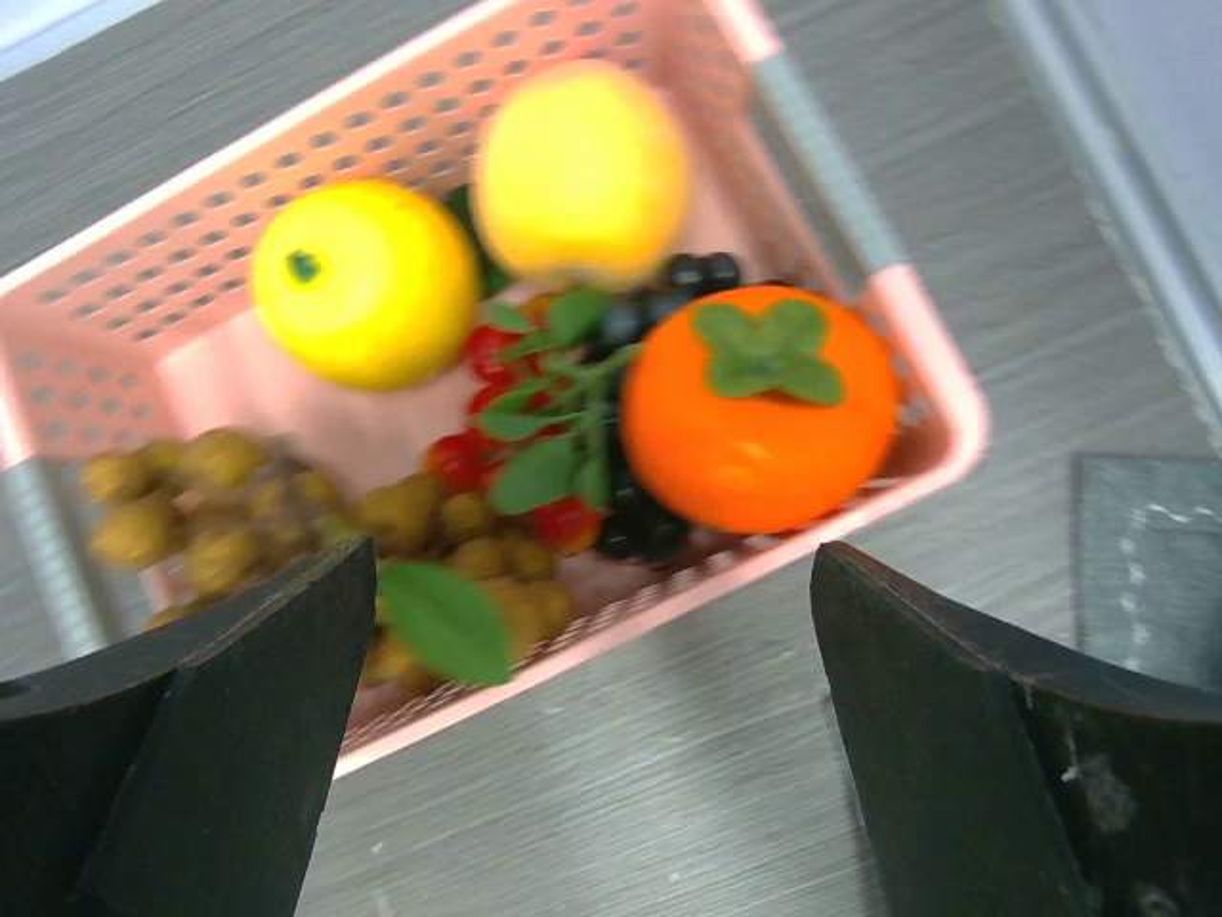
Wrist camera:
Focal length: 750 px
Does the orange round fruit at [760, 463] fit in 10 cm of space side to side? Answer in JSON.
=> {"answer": true}
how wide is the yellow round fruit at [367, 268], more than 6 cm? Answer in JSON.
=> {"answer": true}
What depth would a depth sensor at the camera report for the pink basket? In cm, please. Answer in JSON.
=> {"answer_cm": 32.0}
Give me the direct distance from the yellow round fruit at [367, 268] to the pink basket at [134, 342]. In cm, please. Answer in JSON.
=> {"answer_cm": 13.5}
